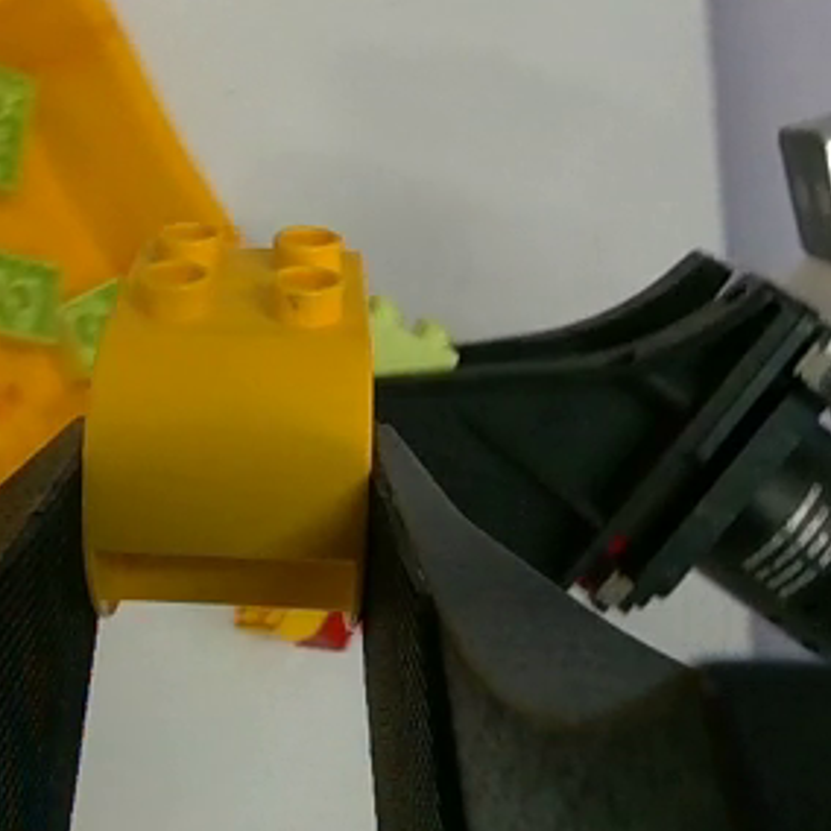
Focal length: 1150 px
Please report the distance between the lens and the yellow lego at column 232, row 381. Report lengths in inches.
5.1 in.

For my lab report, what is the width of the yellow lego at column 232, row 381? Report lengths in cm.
3.1 cm.

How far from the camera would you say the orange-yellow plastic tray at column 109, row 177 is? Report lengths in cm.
45.7 cm.

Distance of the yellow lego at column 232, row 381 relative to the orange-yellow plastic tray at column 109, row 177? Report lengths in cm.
34.0 cm.

